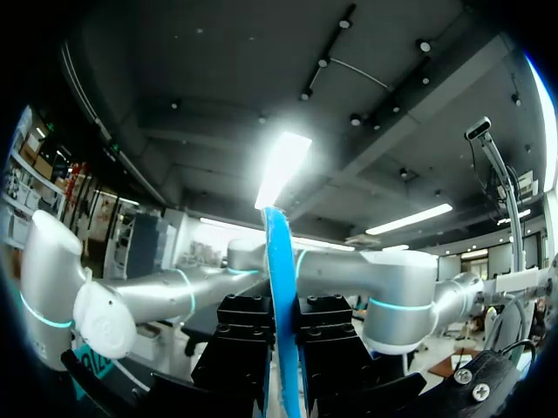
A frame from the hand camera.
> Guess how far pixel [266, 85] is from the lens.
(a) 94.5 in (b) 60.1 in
b
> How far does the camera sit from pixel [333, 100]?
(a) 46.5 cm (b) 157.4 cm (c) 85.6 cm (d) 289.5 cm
b
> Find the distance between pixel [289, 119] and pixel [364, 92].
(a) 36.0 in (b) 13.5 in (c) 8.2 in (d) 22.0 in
a
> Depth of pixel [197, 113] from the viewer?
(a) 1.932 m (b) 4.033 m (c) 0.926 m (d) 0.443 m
a
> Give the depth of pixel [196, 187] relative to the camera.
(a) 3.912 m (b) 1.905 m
a
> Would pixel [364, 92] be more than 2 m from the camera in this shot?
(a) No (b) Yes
a
